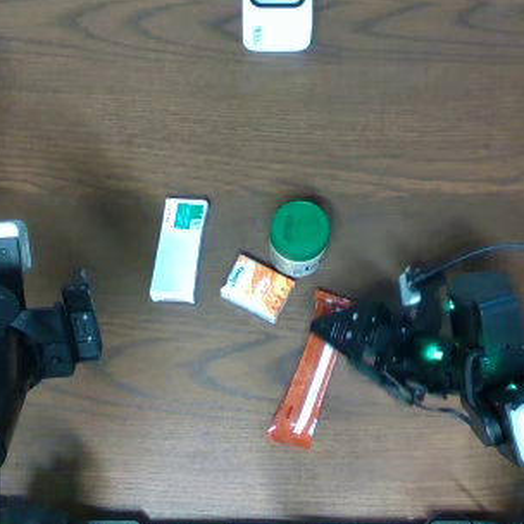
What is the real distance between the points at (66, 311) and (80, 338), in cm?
4.1
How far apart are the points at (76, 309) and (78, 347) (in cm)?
3.3
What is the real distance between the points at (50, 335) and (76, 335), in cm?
2.9
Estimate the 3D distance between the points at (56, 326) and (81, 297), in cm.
3.2
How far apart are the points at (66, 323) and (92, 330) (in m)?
0.033
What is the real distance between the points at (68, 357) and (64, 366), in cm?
0.9
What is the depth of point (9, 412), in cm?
52.5
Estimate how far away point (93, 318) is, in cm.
61.3
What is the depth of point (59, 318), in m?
0.587
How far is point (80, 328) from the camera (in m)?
0.618
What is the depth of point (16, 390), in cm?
54.3
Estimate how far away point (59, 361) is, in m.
0.609
